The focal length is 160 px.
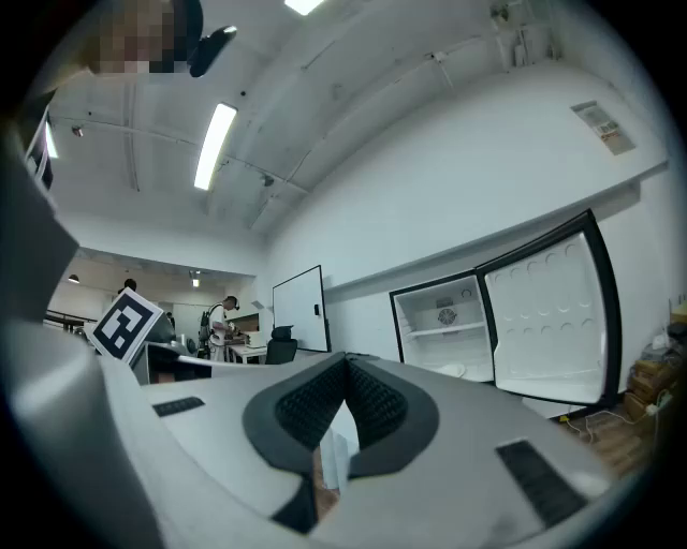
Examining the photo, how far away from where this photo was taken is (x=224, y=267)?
2.611 m

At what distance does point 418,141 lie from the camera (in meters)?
1.225

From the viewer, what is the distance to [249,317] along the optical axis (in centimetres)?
350.7

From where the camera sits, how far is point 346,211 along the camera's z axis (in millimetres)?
1753

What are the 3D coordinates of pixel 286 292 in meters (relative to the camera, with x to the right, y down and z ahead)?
(-0.798, 0.266, 2.133)

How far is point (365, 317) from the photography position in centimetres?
158.8

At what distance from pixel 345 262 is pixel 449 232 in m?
0.998

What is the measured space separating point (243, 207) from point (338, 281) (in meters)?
2.422

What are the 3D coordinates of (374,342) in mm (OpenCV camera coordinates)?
(281, 669, 1469)

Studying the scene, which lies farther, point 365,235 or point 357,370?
point 365,235

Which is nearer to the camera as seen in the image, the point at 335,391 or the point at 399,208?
the point at 335,391

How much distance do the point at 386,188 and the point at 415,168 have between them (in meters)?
0.320

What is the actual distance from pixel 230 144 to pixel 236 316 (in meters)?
3.906

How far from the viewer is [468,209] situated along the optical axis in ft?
3.071

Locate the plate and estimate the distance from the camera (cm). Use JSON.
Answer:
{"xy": [452, 369], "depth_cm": 57.2}

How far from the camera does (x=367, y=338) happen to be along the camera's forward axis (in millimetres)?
1532

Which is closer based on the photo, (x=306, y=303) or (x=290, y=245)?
(x=306, y=303)

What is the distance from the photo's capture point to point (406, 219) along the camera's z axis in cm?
125.9
